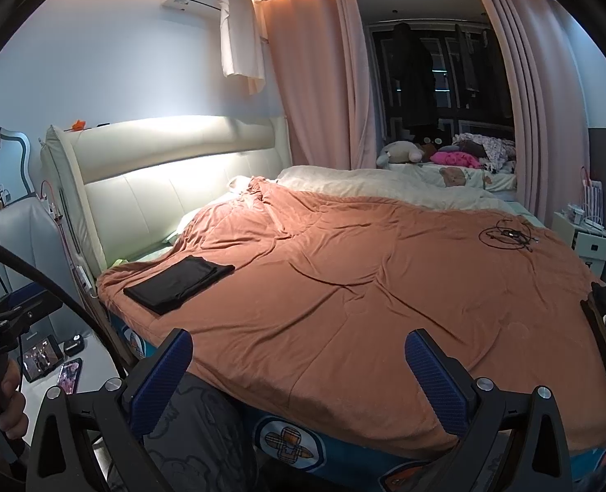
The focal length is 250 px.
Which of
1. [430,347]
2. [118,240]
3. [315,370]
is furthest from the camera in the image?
[118,240]

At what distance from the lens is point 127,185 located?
3.587 feet

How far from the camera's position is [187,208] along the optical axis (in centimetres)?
139.1

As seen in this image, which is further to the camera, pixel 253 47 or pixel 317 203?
pixel 253 47

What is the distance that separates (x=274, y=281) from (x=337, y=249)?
233mm

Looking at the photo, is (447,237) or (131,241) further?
(131,241)

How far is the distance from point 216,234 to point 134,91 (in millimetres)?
1286

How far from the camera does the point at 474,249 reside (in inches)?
25.53

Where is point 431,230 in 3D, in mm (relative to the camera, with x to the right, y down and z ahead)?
(454, -59, 829)

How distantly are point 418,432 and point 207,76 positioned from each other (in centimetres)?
233.8

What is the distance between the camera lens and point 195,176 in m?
1.457

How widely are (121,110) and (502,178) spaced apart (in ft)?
8.292

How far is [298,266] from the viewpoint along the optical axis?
65.1 cm

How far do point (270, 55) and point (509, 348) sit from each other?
282.9 cm

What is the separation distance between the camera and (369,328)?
39.5 cm

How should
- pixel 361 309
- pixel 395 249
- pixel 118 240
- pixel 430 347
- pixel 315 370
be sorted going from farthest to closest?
pixel 118 240
pixel 395 249
pixel 361 309
pixel 315 370
pixel 430 347

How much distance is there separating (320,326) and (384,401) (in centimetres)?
18.0

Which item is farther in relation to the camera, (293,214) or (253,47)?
(253,47)

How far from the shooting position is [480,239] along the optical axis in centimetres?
71.0

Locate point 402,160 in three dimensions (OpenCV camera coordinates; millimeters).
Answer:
(707, -616, 1677)

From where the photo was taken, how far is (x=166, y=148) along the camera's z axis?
1.302 metres

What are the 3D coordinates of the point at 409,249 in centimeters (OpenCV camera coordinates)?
(30.5, 0.8, 69.4)

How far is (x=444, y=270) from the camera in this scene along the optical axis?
1.821 ft
